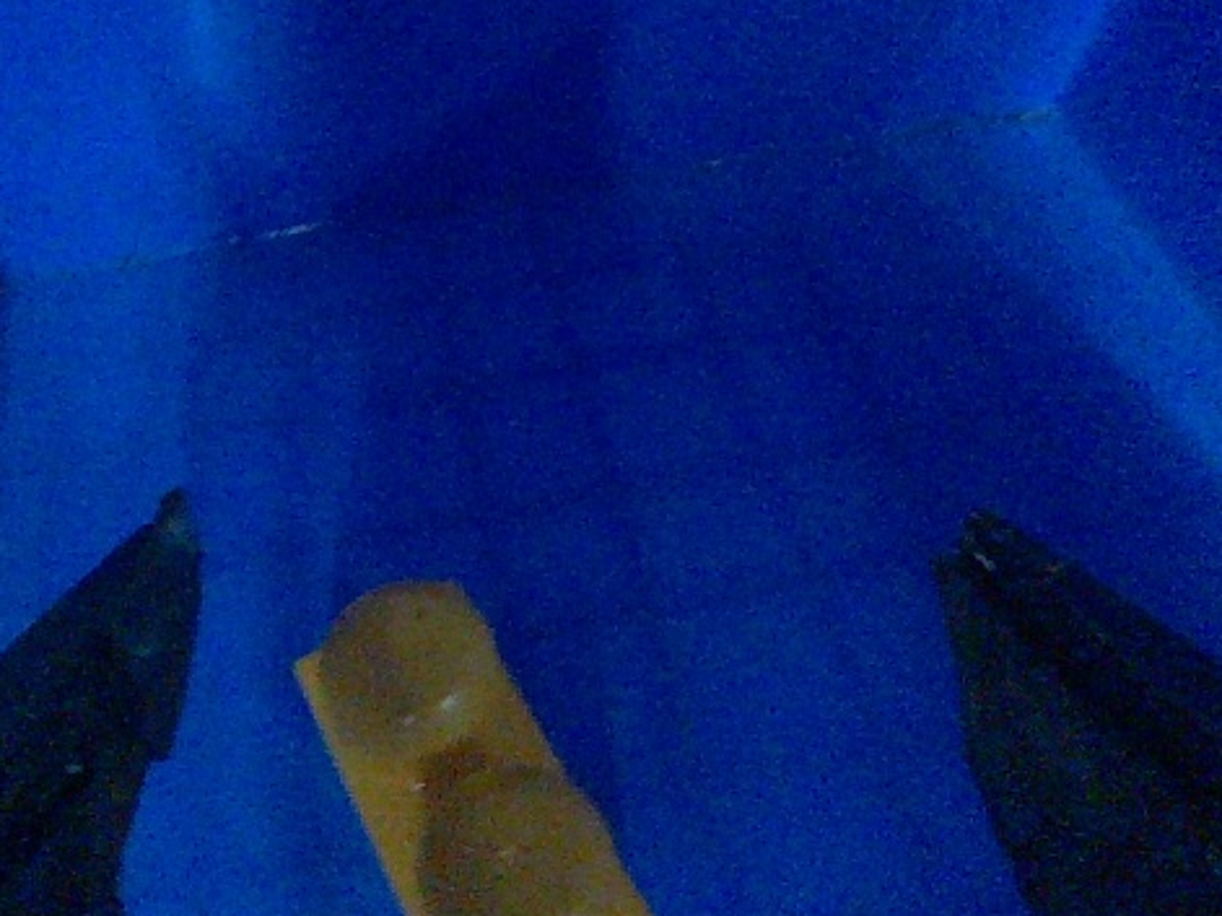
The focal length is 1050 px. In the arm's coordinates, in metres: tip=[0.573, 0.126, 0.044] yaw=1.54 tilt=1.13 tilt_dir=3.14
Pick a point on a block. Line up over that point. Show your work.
Block: at (460, 777)
Spot straight below the gripper: (570, 739)
Error right in the image ≈ -0.017 m
Error up in the image ≈ -0.007 m
Image right, in the arm's axes = (cos(yaw), sin(yaw)) = (cos(1.54), sin(1.54)) = (0.031, 1.000)
Image up, in the arm's axes = (-sin(yaw), cos(yaw)) = (-1.000, 0.031)
Move = error right × image right + error up × image up = -0.017 × (0.031, 1.000) + (-0.007) × (-1.000, 0.031) = (0.006, -0.017) m
Target = tip + move = (0.573, 0.126) + (0.006, -0.017) = (0.579, 0.109) m
Length of the move = √(0.006² + (-0.017)²) = 0.018 m
Lined up before moving (within 0.02 m)? 0.018 < 0.02, so yes
